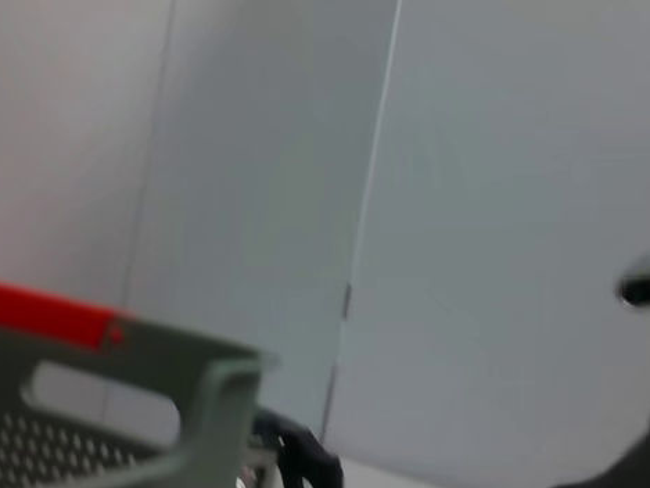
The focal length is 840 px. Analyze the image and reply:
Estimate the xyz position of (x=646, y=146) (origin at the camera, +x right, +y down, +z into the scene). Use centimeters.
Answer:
(32.4, -9.8, 85.7)

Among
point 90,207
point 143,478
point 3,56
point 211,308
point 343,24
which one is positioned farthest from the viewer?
point 343,24

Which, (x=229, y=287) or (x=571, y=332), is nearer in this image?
(x=229, y=287)

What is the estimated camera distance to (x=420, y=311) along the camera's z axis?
0.95 m

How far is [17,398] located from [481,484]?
58.0 centimetres

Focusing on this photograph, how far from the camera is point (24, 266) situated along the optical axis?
570 mm

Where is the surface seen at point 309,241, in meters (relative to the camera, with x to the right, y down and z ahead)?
(-0.016, -0.002, 0.891)

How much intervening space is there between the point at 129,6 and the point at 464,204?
0.45 metres

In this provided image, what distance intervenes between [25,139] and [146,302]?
0.18 metres

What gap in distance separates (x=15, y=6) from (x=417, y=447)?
63.2 cm

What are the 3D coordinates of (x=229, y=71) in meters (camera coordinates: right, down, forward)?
(-0.081, -0.147, 0.723)

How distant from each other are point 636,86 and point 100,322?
0.63 meters

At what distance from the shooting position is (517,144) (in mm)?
909

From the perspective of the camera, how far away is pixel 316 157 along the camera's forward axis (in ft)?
2.86

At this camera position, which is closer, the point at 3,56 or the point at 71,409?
the point at 3,56

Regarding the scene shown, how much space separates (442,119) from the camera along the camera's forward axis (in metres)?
0.94

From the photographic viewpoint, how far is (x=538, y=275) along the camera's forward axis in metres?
0.90

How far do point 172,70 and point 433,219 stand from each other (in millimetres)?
387

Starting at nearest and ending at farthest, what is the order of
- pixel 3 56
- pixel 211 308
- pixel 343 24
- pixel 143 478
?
1. pixel 143 478
2. pixel 3 56
3. pixel 211 308
4. pixel 343 24

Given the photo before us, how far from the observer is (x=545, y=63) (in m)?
0.90

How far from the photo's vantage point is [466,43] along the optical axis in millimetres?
937

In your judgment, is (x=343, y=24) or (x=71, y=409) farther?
(x=343, y=24)

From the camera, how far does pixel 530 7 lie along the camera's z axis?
911mm
